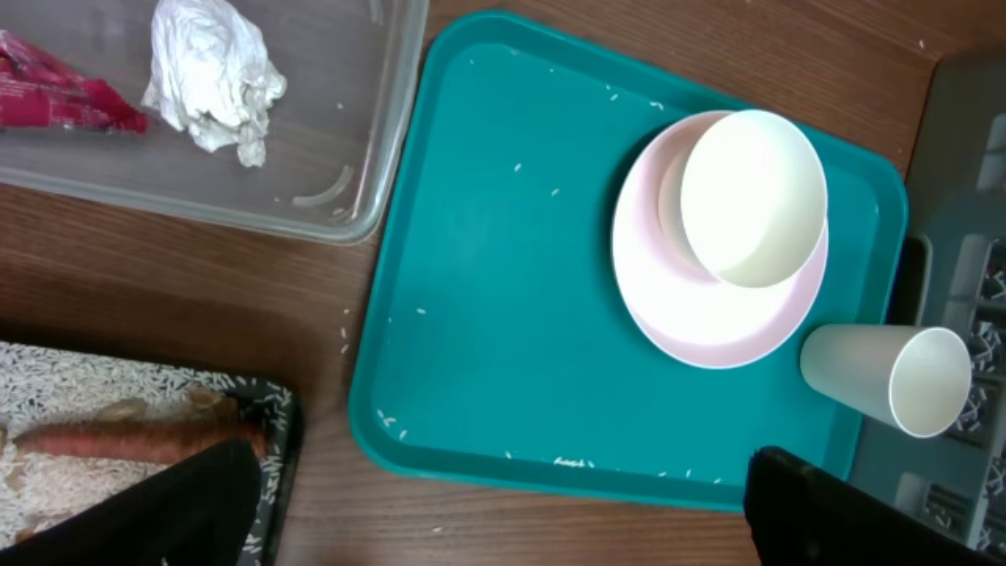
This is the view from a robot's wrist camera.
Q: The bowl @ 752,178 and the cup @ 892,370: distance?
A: Approximately 6.4 in.
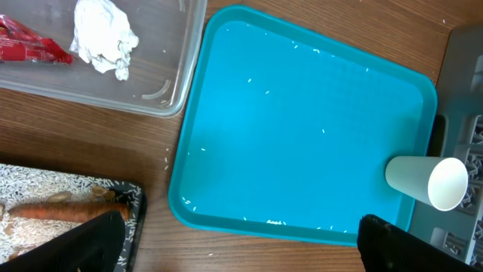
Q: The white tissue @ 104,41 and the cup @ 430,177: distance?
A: Approximately 17.4 in.
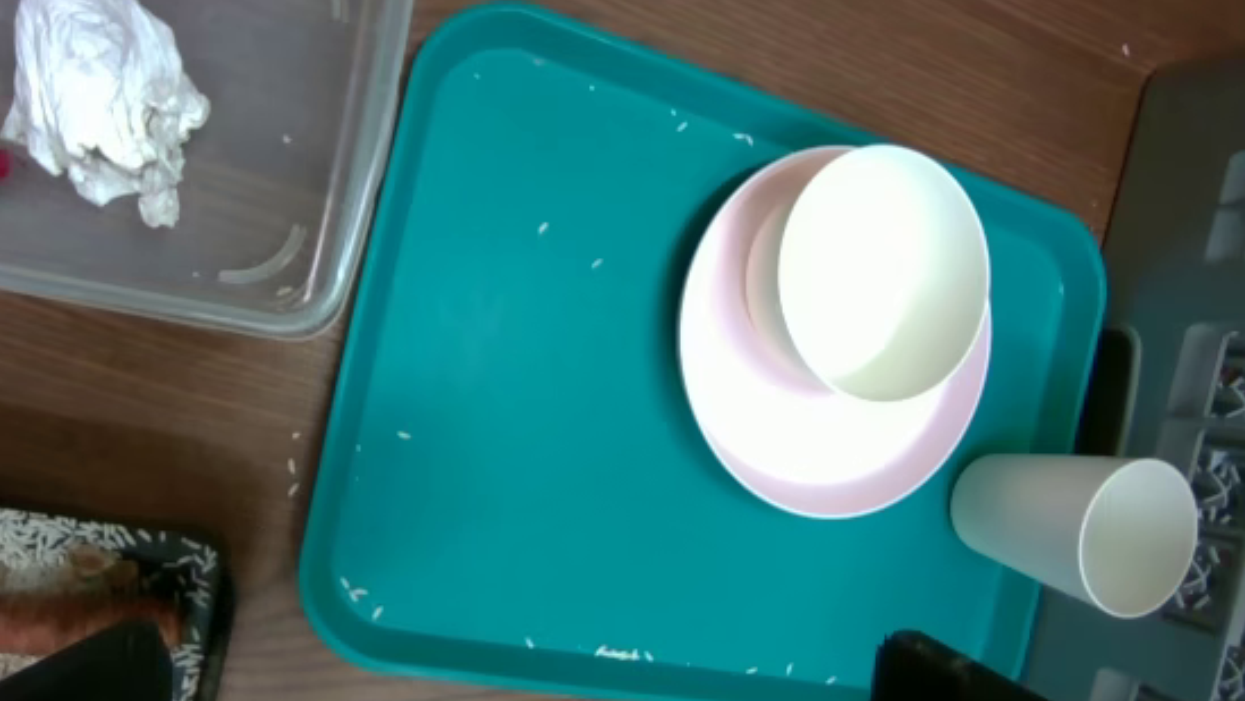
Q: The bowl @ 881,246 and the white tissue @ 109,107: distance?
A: Approximately 14.1 in.
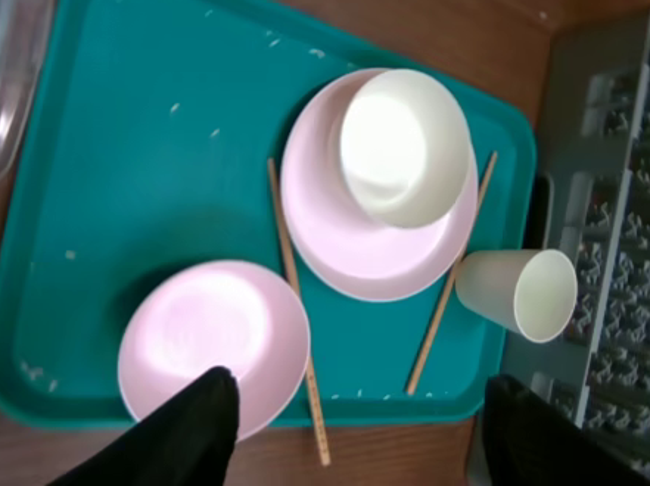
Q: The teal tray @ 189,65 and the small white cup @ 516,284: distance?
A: Approximately 11.4 in.
